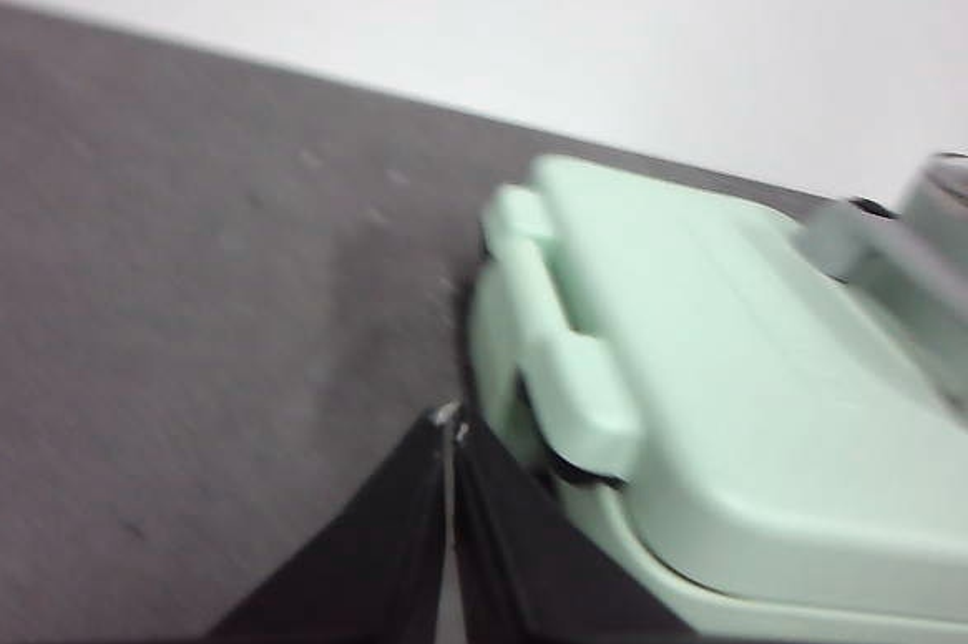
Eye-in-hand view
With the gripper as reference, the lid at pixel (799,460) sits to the right.
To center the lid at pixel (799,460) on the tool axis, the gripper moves 0.108 m right and 0.073 m down.
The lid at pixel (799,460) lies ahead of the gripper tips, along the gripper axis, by 0.093 m.
